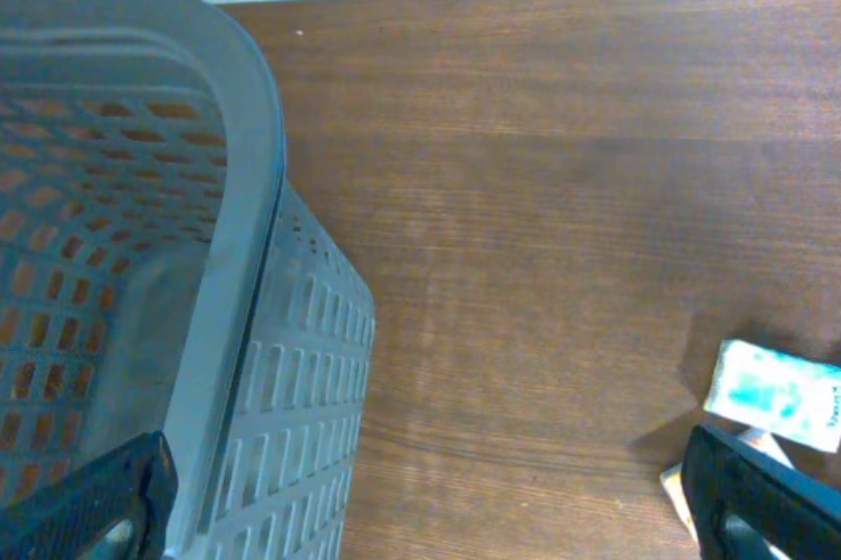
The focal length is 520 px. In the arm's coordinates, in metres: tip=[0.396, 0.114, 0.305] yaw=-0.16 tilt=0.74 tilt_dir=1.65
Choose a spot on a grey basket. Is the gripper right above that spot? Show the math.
Grey basket: at (149, 303)
Spot straight below the gripper: (517, 422)
Offset right in the image ~ -0.314 m
Offset up in the image ~ 0.094 m
Image right, in the arm's axes = (cos(yaw), sin(yaw)) = (cos(-0.16), sin(-0.16)) = (0.987, -0.159)
Image up, in the arm's axes = (-sin(yaw), cos(yaw)) = (0.159, 0.987)
Move = offset right * image right + offset up * image up = -0.314 * (0.987, -0.159) + 0.094 * (0.159, 0.987) = (-0.295, 0.143) m
New position = tip + move = (0.396, 0.114) + (-0.295, 0.143) = (0.101, 0.257) m
Distance to move = sqrt((-0.295)**2 + 0.143**2) = 0.328 m
Lined up (within 0.02 m)? 0.328 >= 0.02, so no
